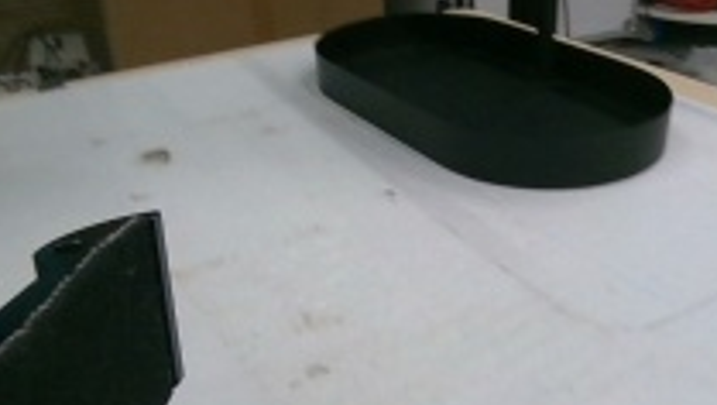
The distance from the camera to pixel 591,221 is 36 centimetres.
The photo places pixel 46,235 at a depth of 39 centimetres.
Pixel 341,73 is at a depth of 51 centimetres.
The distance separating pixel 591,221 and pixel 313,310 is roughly 15 centimetres.
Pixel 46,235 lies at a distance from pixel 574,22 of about 232 centimetres.
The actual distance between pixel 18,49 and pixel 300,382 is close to 249 centimetres.
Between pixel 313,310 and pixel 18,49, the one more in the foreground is pixel 313,310.
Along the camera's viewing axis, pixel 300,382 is 28 centimetres out.
